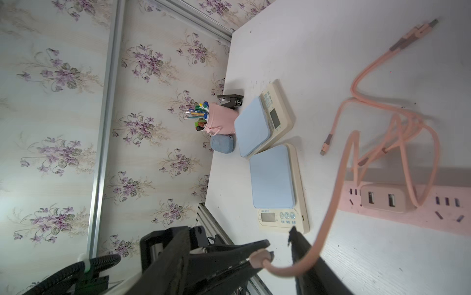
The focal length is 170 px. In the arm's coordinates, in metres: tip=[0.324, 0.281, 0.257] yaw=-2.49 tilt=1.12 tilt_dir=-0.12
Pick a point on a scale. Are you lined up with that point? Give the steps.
Scale: pixel (275, 176)
Where the gripper would land, going straight down: (375, 211)
Gap right in the image ~ -0.175 m
Gap up in the image ~ 0.048 m
Image right, in the arm's axes = (cos(yaw), sin(yaw)) = (cos(-2.49), sin(-2.49)) = (-0.795, -0.606)
Image up, in the arm's axes = (-sin(yaw), cos(yaw)) = (0.606, -0.795)
Move = gap right * image right + gap up * image up = -0.175 * (-0.795, -0.606) + 0.048 * (0.606, -0.795) = (0.168, 0.068) m
New position = tip + move = (0.324, 0.281) + (0.168, 0.068) = (0.492, 0.349) m
Length of the move = sqrt(0.168**2 + 0.068**2) = 0.181 m
Lined up (within 0.02 m)? 0.181 >= 0.02, so no
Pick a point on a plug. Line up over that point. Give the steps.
Plug: pixel (385, 197)
Where the gripper would land, going straight down: (375, 211)
Gap right in the image ~ 0.015 m
Gap up in the image ~ 0.018 m
Image right, in the arm's axes = (cos(yaw), sin(yaw)) = (cos(-2.49), sin(-2.49)) = (-0.795, -0.606)
Image up, in the arm's axes = (-sin(yaw), cos(yaw)) = (0.606, -0.795)
Move = gap right * image right + gap up * image up = 0.015 * (-0.795, -0.606) + 0.018 * (0.606, -0.795) = (-0.001, -0.023) m
New position = tip + move = (0.324, 0.281) + (-0.001, -0.023) = (0.323, 0.258) m
Length of the move = sqrt((-0.001)**2 + (-0.023)**2) = 0.023 m
Lined up to begin with (within 0.02 m)? 0.023 >= 0.02, so no
